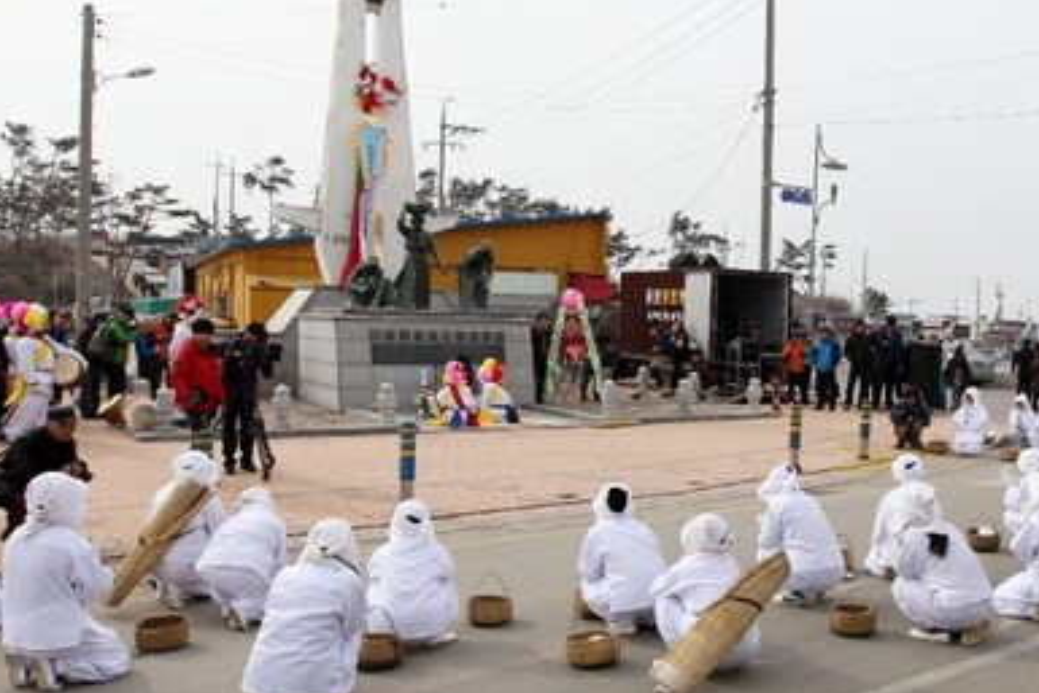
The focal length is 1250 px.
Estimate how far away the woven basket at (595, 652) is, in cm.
745.3
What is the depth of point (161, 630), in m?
7.676
